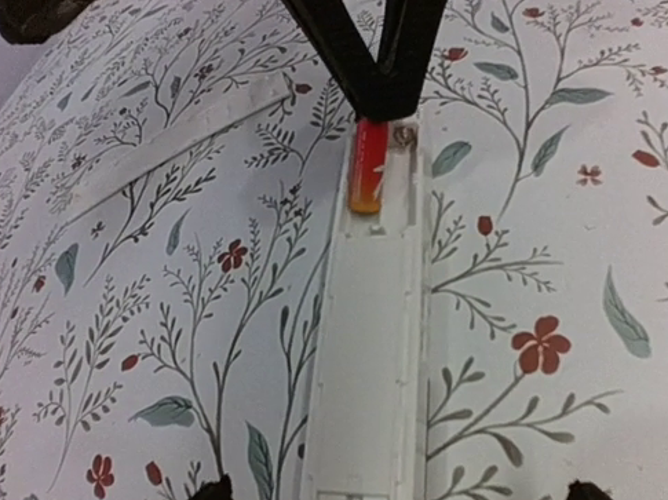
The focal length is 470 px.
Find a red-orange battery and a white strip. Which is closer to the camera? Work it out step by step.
Red-orange battery: at (371, 139), depth ≈ 14.4 cm
White strip: at (267, 91), depth ≈ 23.2 cm
Depths: 14.4 < 23.2
Answer: red-orange battery
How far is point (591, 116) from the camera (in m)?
0.176
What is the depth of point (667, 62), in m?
0.183
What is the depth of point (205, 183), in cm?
20.9
